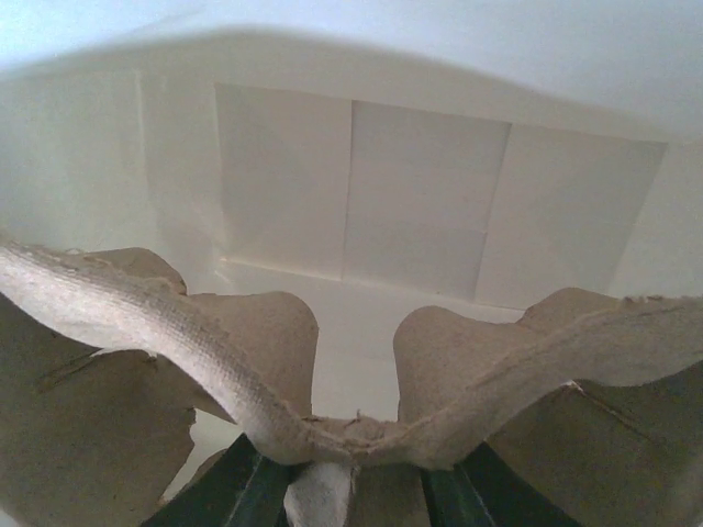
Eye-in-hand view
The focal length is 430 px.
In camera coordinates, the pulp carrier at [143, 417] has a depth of 114 millimetres.
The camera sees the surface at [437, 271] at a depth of 232 millimetres.
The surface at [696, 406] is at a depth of 86 millimetres.
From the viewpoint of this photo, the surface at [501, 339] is 80 millimetres away.
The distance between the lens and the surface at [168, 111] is 223 millimetres.
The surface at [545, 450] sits 107 millimetres from the camera.
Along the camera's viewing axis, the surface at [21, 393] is 94 millimetres out.
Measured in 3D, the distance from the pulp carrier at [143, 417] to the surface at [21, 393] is 30 millimetres.
